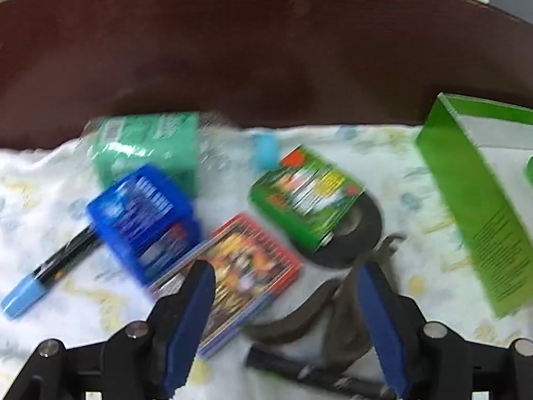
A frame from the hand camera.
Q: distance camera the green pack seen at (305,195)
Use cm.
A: It's 21.0 centimetres away.
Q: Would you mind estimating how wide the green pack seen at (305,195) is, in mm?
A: Somewhere near 59 millimetres.
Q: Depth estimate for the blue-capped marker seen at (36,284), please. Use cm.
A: The camera is 15.8 centimetres from the blue-capped marker seen at (36,284).
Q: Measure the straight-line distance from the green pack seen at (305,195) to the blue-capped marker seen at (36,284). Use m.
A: Approximately 0.199 metres.
